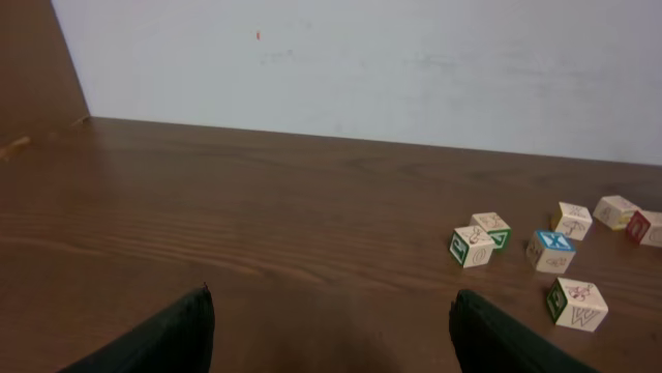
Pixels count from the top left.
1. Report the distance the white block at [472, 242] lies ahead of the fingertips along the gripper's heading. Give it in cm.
20.2
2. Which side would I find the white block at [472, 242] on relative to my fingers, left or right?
right
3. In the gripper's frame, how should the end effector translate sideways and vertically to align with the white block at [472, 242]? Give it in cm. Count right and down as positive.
[13.7, 12.2]
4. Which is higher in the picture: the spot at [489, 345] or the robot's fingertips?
the robot's fingertips
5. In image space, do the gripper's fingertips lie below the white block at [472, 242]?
yes
